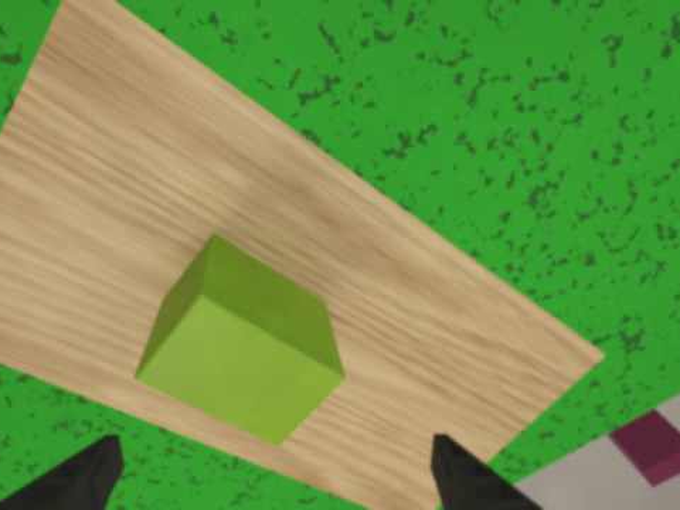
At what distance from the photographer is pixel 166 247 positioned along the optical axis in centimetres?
24.5

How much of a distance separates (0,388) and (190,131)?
203mm

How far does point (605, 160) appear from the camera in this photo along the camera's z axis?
0.27 m

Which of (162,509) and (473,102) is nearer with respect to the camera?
(473,102)

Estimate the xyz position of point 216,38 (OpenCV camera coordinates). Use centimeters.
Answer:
(-5.8, -10.1, 20.6)

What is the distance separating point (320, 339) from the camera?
9.11 inches

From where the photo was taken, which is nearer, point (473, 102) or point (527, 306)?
point (473, 102)

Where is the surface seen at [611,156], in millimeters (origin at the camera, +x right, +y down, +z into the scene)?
(156, -57, 268)

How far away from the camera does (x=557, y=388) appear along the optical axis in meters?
0.34

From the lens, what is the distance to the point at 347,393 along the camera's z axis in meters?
0.31

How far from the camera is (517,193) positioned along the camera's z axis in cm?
26.8

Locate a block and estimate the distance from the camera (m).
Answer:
(242, 344), 0.197 m

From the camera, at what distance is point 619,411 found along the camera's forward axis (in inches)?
14.44

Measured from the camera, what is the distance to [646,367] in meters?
0.35

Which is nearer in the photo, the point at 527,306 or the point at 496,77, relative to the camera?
the point at 496,77

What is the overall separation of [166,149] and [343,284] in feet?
0.41

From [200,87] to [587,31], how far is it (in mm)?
196

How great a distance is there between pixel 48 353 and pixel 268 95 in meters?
0.20
